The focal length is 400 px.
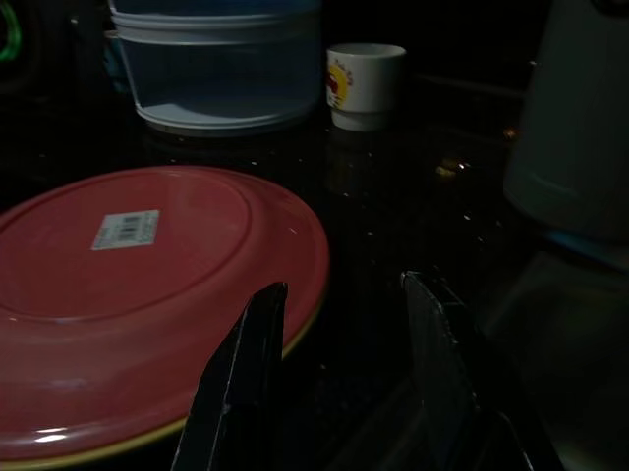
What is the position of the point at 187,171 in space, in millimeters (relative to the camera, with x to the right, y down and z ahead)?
(-89, -42, 282)

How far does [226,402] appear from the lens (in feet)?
0.218

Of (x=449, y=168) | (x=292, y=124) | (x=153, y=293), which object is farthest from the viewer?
(x=292, y=124)

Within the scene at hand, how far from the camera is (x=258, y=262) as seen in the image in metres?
0.199

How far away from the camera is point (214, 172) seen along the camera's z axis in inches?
11.02

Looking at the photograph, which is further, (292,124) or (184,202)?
(292,124)

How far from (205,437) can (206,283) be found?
0.416 ft

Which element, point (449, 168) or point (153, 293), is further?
point (449, 168)

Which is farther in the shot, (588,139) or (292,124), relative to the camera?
(292,124)

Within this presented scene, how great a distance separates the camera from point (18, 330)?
0.536 feet

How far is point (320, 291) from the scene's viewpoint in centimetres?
19.7

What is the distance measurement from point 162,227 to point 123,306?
62mm

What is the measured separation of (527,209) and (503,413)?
266 mm

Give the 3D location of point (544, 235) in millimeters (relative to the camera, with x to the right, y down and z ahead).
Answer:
(173, 4, 294)

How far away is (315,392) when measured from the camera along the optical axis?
6.91 inches

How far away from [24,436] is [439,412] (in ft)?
0.440

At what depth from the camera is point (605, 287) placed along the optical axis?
0.919 feet

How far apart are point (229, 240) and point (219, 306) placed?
1.69 inches

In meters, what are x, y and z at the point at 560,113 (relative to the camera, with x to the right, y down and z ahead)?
(0.159, -0.075, 0.252)

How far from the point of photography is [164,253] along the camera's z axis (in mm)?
204

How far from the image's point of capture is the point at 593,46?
0.735ft

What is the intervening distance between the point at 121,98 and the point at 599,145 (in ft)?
1.688

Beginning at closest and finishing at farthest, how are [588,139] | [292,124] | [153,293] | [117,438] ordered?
[117,438], [153,293], [588,139], [292,124]
